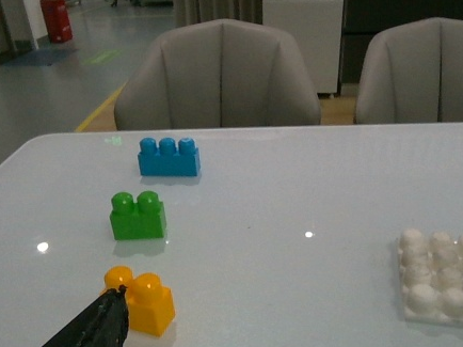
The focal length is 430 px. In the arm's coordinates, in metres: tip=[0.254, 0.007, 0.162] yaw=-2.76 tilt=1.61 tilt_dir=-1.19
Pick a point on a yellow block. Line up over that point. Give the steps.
Yellow block: pixel (142, 299)
Going straight down, the gripper lands: below the image
Gap right in the image ≈ -0.103 m
Gap up in the image ≈ 0.226 m
Image right, in the arm's axes = (cos(yaw), sin(yaw)) = (cos(-2.76), sin(-2.76)) = (-0.928, -0.372)
Image up, in the arm's axes = (-sin(yaw), cos(yaw)) = (0.372, -0.928)
Move = gap right * image right + gap up * image up = -0.103 * (-0.928, -0.372) + 0.226 * (0.372, -0.928) = (0.180, -0.171) m
Goal = tip + move = (0.254, 0.007) + (0.180, -0.171) = (0.434, -0.164) m
Length of the move = sqrt(0.180^2 + (-0.171)^2) = 0.248 m
Lined up before the move (within 0.02 m)? 0.248 >= 0.02, so no
